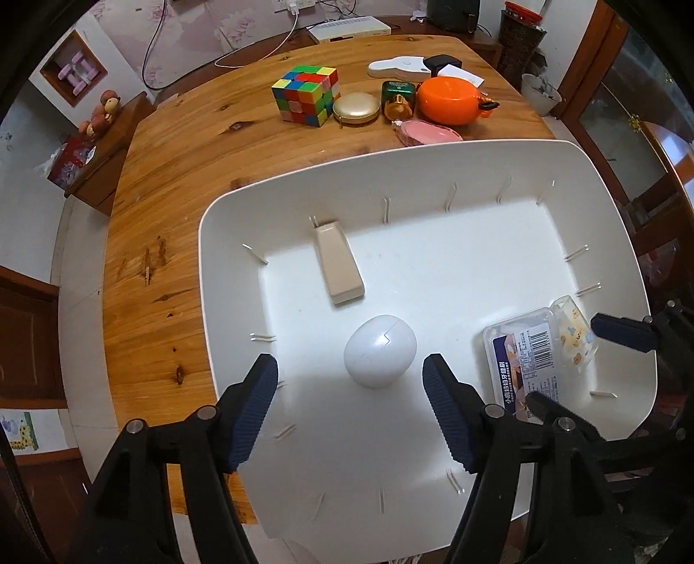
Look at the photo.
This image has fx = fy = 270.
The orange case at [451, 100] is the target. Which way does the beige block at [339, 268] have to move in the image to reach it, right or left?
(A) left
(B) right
B

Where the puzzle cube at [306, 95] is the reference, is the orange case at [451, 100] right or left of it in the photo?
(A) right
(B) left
A

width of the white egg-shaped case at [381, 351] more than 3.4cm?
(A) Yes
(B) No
A

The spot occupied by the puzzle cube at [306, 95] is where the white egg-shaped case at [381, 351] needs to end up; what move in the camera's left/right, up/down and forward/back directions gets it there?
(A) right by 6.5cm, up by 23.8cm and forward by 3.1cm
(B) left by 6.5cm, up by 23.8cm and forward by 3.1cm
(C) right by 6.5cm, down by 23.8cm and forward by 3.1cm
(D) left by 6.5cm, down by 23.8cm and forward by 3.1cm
B

